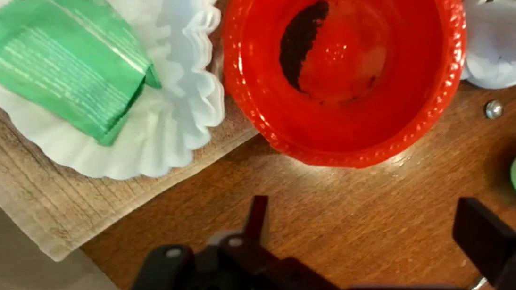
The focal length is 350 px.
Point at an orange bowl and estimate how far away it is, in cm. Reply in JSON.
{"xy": [344, 66], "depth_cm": 26.2}
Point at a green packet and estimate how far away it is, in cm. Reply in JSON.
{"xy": [71, 62], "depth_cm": 21.3}
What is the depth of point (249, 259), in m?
0.105
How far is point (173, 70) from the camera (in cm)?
25.5
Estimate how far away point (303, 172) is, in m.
0.306
